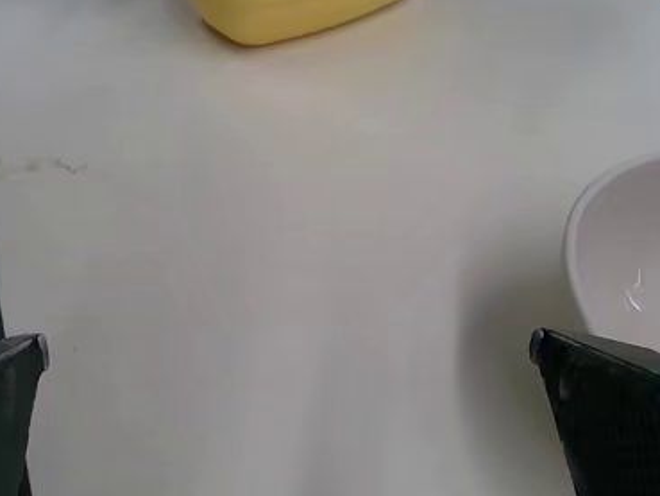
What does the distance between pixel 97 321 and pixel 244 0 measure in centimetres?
15.2

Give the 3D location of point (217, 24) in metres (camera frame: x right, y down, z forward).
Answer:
(-0.051, -0.100, 0.321)

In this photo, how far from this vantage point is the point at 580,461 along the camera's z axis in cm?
9.3

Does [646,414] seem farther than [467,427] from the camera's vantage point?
No

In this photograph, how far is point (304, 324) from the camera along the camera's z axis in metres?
0.24

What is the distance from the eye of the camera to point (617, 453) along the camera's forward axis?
0.08m

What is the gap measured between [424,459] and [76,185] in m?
0.17

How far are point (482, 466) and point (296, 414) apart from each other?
57 mm

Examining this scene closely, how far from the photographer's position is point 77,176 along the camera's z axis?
272 millimetres

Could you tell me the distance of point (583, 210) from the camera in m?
0.21

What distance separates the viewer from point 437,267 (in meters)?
0.26

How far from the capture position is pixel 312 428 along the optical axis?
213 millimetres

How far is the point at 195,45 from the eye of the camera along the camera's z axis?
0.33 meters

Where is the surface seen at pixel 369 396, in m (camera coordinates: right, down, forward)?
(0.012, 0.047, 0.222)

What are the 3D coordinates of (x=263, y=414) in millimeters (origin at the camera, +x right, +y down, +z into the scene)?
(-20, 51, 214)

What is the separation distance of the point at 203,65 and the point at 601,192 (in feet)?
0.61

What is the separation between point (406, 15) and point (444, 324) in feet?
0.63

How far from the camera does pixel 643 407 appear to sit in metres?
0.08

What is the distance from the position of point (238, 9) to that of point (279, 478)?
0.20m
